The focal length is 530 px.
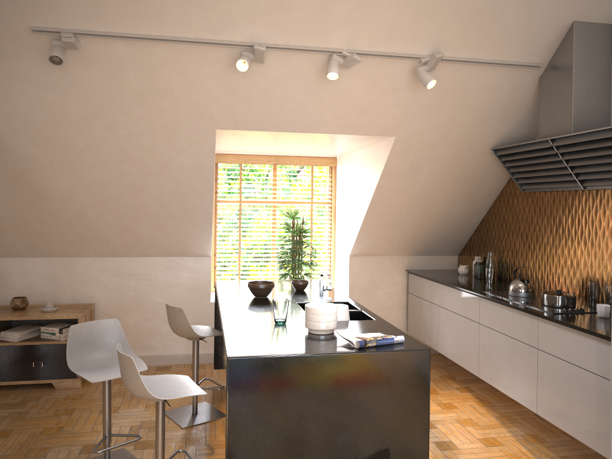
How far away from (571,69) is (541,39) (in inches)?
12.0

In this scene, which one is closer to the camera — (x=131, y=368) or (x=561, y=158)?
(x=131, y=368)

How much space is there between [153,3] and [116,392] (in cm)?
317

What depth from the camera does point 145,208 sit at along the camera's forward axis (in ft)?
15.4

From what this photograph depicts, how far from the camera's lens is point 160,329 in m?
5.30

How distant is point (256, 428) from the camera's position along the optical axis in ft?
8.06

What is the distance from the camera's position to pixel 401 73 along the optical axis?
12.6 ft

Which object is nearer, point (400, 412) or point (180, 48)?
point (400, 412)

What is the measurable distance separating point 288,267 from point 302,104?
2150mm

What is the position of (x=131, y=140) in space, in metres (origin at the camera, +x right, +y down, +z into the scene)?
(-1.34, -0.51, 4.06)

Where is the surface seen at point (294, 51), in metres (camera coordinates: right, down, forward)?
(-0.07, -1.05, 3.56)

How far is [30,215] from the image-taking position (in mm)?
4599

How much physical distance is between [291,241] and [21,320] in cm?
271

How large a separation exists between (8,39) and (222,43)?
1.32 m

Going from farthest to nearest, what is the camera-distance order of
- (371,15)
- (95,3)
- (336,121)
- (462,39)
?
(336,121) → (462,39) → (371,15) → (95,3)

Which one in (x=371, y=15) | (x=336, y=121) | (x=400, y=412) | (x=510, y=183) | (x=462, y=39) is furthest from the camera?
(x=510, y=183)

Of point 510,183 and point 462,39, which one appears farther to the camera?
point 510,183

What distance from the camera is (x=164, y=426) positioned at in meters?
2.81

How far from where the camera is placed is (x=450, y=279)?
5.07 metres

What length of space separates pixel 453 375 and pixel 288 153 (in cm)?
285

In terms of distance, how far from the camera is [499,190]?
5.06m

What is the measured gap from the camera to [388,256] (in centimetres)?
575

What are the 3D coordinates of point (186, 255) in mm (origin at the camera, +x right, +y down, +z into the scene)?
(-1206, 488, 5328)
